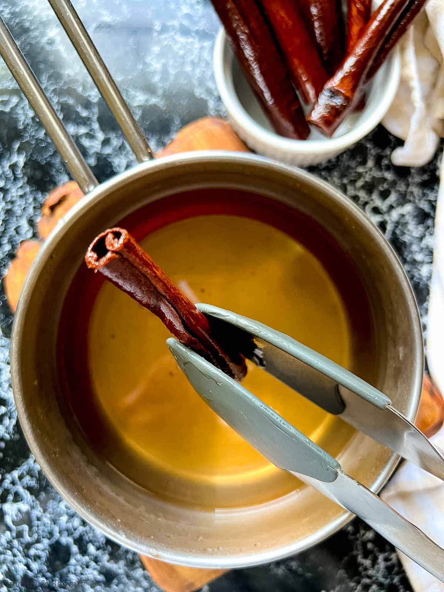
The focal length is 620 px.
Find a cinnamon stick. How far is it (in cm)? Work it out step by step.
Location: (161, 298)
Opposite edges: (96, 237), (244, 374)
Apparent span = sqrt((244 - 96)**2 + (374 - 237)**2) = 202 px
Physical span ~ 7.5 cm
Depth = focal length * physical span / apparent span = 620 * 7.5 / 202 = 23.0 cm
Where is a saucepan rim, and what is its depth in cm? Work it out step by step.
Location: (22, 340)
Opposite edges: (167, 562), (229, 153)
Apparent span = sqrt((229 - 167)**2 + (562 - 153)**2) = 414 px
Physical span ~ 16.1 cm
Depth = focal length * physical span / apparent span = 620 * 16.1 / 414 = 24.1 cm
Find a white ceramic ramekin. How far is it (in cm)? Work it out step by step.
Location: (316, 141)
Opposite edges: (224, 103), (380, 120)
Apparent span = sqrt((380 - 224)**2 + (120 - 103)**2) = 157 px
Physical span ~ 6.8 cm
Depth = focal length * physical span / apparent span = 620 * 6.8 / 157 = 26.9 cm
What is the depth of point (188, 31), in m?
0.310
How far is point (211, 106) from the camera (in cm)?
30.4
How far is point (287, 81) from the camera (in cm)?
27.0
